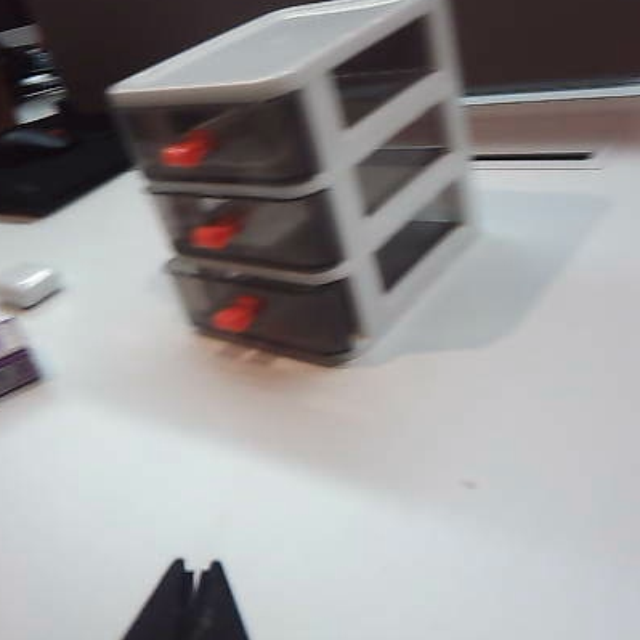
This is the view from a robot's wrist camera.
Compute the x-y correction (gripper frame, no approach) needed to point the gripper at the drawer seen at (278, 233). 0.009 m right, 0.082 m down.
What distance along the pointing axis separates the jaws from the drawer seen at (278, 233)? 0.277 m forward.
